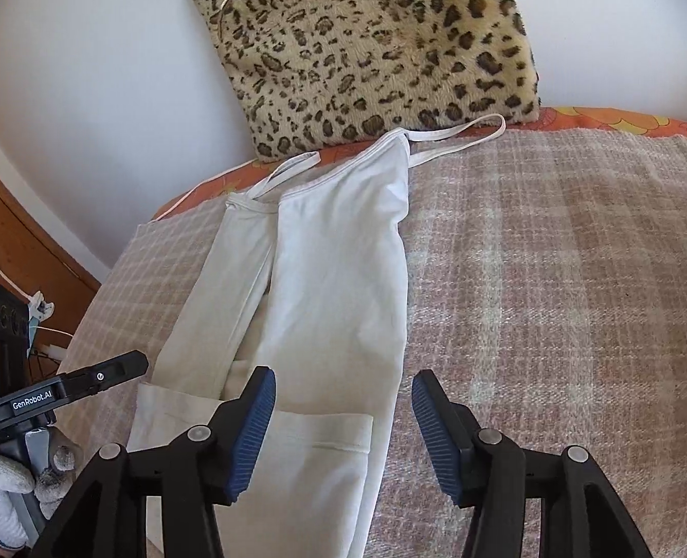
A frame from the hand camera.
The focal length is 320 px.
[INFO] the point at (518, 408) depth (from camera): 11 centimetres
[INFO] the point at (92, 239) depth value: 119 centimetres
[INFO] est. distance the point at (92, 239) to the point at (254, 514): 163 centimetres
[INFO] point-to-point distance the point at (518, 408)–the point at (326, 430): 8 centimetres
